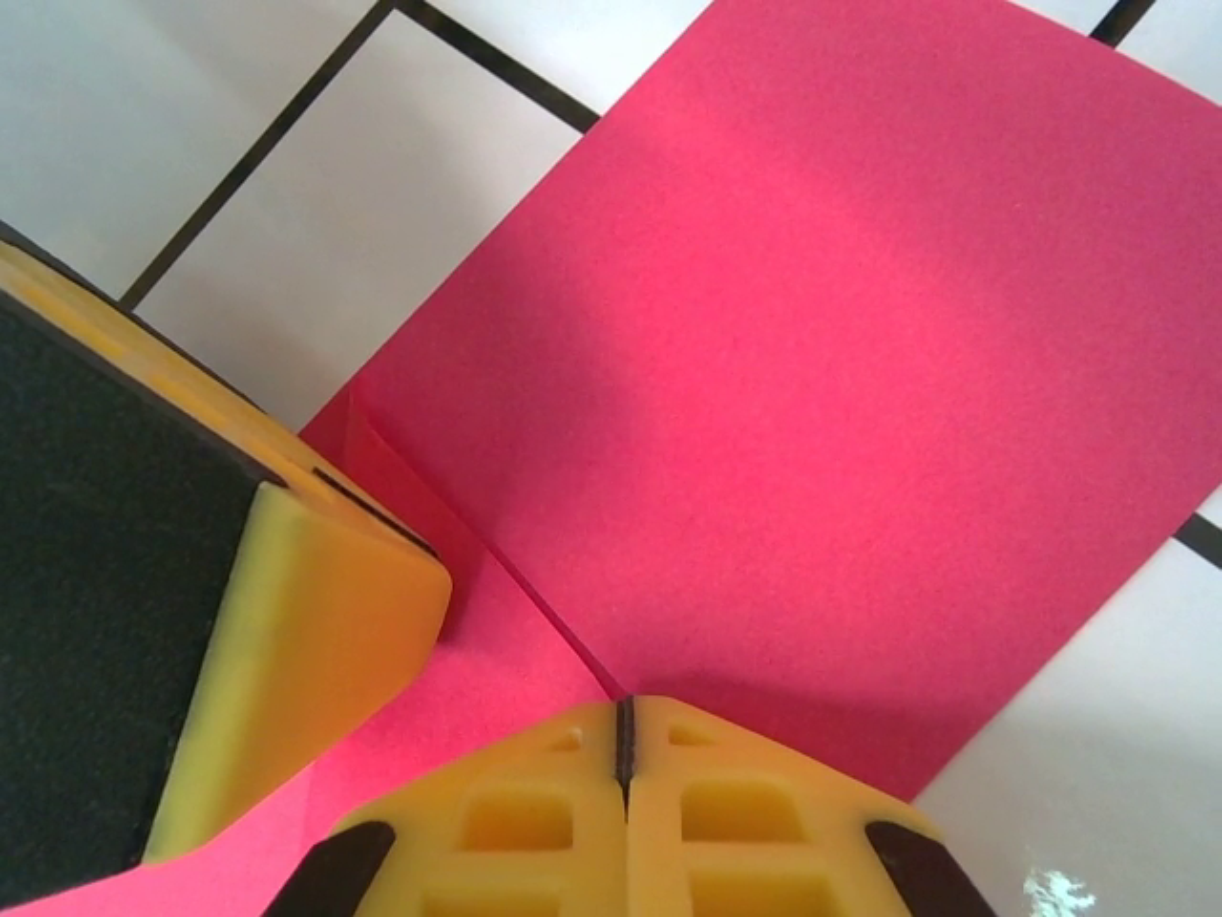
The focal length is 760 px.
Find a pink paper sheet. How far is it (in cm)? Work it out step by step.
Location: (821, 390)
Edge pixels: (581, 643), (1138, 66)
Apparent span = √((1138 − 581)² + (643 − 66)²) = 802 px
Physical span ≈ 10.7 cm
Depth = focal length × physical span / apparent span = 760 × 10.7 / 802 = 10.1 cm
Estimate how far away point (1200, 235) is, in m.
0.094
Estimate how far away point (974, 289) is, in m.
0.099
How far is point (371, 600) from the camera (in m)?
0.081
